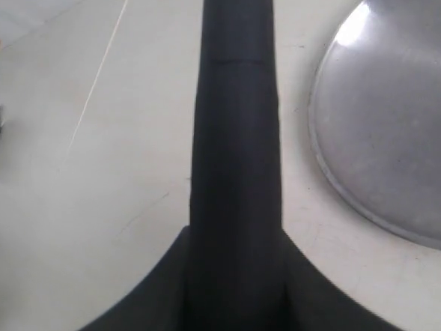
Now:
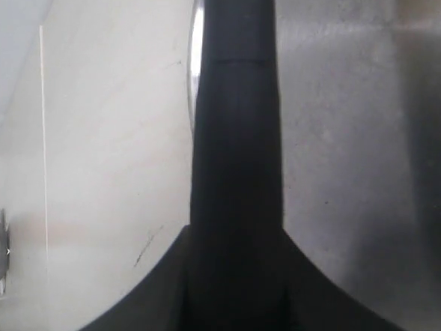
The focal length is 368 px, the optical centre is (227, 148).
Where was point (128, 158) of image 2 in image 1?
hidden
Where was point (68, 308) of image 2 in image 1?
[82, 204]
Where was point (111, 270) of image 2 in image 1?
[156, 180]
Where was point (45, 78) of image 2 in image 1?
[126, 14]
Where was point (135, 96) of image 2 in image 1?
hidden
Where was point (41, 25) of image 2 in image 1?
out of view
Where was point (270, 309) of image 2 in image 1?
on the gripper
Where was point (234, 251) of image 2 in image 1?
on the gripper
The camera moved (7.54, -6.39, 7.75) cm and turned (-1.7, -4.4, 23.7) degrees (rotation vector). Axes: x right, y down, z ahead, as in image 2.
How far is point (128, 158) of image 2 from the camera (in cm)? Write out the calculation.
Match in image 1: hidden, so can't triangulate
Depth ≈ 30.9 cm
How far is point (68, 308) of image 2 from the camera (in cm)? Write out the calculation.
Match in image 1: (82, 204)
Lens distortion: small
With the camera's turn undone = (82, 204) rotated by (1.7, 4.4, -23.7) degrees = (145, 238)
Parallax in x = 145 − 68 = 77 px
Pixels from centre = 145 − 227 = -82 px
Depth = (focal length × move right − pixels from centre × move ahead) / parallax = (368 × 7.54 − (-82) × 7.75) / 77 = (2774.72 − (-635.5)) / 77 = 3410.22 / 77 = 44.3 cm
